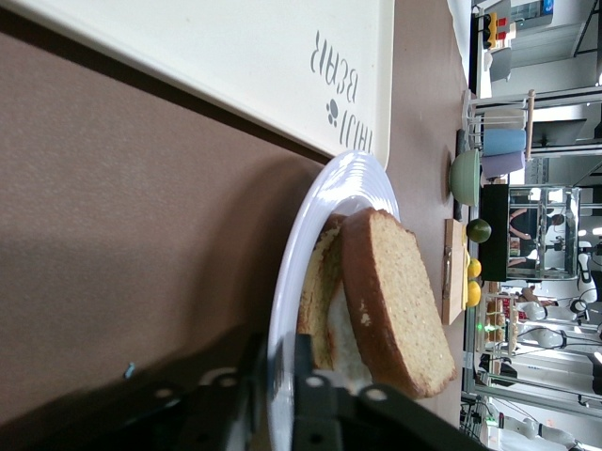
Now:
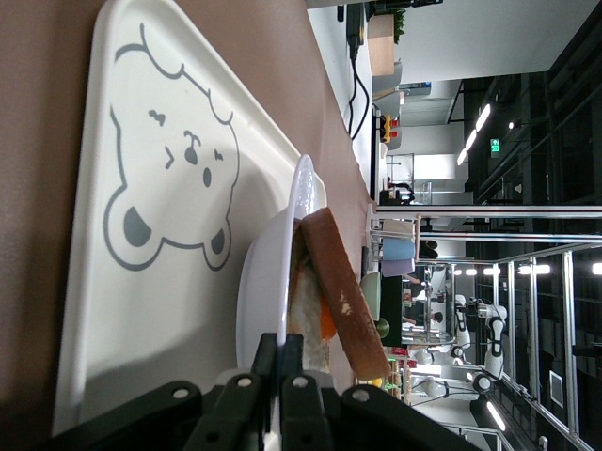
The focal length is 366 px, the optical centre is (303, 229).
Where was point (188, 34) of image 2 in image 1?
out of view
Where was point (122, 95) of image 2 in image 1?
out of view
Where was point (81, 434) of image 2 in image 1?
on the gripper
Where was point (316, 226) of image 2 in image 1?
moved
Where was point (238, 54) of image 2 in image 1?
out of view
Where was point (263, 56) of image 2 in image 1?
out of view
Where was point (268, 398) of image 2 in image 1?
on the gripper
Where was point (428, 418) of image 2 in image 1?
on the gripper
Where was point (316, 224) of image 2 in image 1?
moved
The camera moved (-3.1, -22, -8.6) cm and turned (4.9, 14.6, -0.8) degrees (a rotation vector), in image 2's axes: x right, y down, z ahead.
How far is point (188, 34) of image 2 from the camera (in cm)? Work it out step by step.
Match in image 1: out of view, so can't triangulate
Estimated depth ≈ 16.8 cm
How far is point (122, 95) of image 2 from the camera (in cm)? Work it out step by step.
Match in image 1: out of view, so can't triangulate
Estimated depth ≈ 13.9 cm
